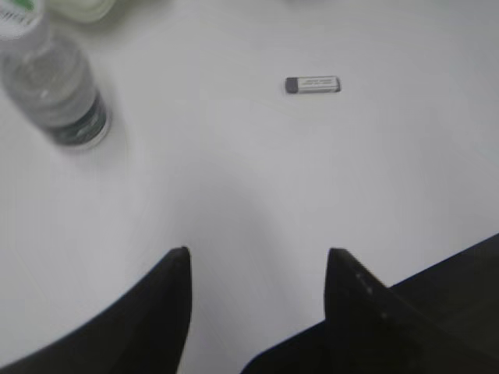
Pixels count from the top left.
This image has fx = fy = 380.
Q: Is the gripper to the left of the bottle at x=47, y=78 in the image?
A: no
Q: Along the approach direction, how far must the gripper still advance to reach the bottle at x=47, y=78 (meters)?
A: 0.159m
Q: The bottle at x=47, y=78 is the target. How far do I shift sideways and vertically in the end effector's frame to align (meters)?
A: left by 0.136m; up by 0.043m
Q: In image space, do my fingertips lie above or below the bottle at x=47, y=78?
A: below
